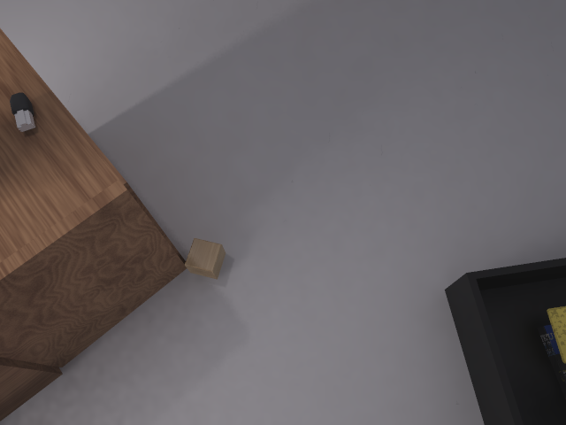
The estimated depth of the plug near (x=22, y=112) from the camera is thirty-eight centimetres.
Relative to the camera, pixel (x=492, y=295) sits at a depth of fifty-four centimetres.
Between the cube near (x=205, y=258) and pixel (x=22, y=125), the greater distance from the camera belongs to the cube near (x=205, y=258).
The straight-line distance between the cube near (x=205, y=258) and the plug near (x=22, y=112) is twenty-four centimetres.
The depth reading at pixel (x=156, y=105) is sixty-six centimetres.
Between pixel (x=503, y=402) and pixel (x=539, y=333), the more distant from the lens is pixel (x=539, y=333).
